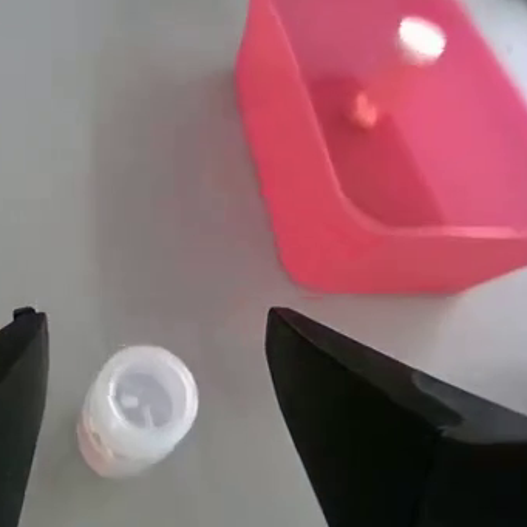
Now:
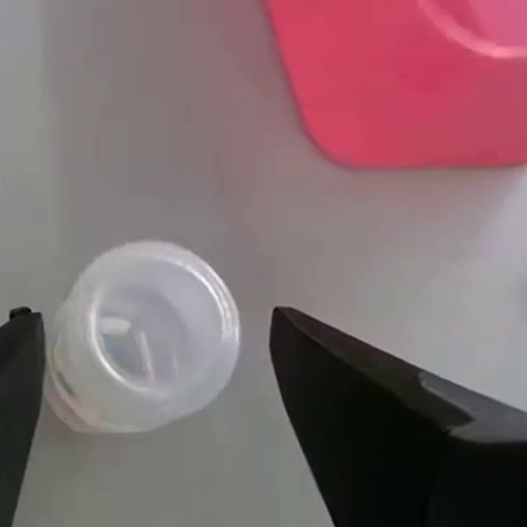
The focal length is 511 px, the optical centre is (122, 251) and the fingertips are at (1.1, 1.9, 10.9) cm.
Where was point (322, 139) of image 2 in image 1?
[295, 274]
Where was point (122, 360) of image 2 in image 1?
[133, 420]
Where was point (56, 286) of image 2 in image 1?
[89, 369]
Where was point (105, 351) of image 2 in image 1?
[122, 412]
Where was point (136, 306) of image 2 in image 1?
[142, 388]
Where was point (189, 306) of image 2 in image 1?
[172, 389]
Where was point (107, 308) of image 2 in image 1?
[123, 386]
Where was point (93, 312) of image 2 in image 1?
[112, 384]
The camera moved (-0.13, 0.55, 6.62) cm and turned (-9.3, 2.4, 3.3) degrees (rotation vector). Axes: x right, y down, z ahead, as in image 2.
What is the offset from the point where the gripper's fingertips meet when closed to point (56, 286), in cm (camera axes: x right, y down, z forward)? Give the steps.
Same point in image 1: (89, 369)
Lens distortion: small
Without the rotation = (89, 369) rotated by (9.3, -2.4, -3.3) degrees = (73, 287)
Parallax in x = 73 - 56 = 17 px
Pixels from centre = 73 - 122 = -49 px
Depth = (focal length · move right - pixels from centre · move ahead) / parallax = (511 · (-0.13) - (-49) · 6.62) / 17 = (-66.43 - (-324.38)) / 17 = 257.95 / 17 = 15.2 cm
Right of the camera = (x - centre x) · depth / focal length = (56 - 122) · 15.2 / 511 = -2.0 cm
Down from the camera = (y - centre y) · depth / focal length = (286 - 251) · 15.2 / 511 = 1.0 cm
Offset = (right, down, depth) - fingertips = (-2.0, 1.0, 15.2) - (1.1, 1.9, 10.9) = (-3.1, -0.9, 4.3) cm
Between the fingers? no
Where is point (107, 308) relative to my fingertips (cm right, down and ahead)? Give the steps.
Same point in image 1: (123, 386)
Lens distortion: small
Without the rotation = (123, 386) rotated by (9.3, -2.4, -3.3) degrees = (107, 301)
Parallax in y = 301 - 308 = -7 px, too small to triangulate
Estimated depth ≈ 10.7 cm
Right of the camera = (x - centre x) · depth / focal length = (107 - 122) · 10.7 / 511 = -0.3 cm
Down from the camera = (y - centre y) · depth / focal length = (308 - 251) · 10.7 / 511 = 1.2 cm
Offset = (right, down, depth) - fingertips = (-0.3, 1.2, 10.7) - (1.1, 1.9, 10.9) = (-1.4, -0.7, -0.2) cm
Between the fingers? yes
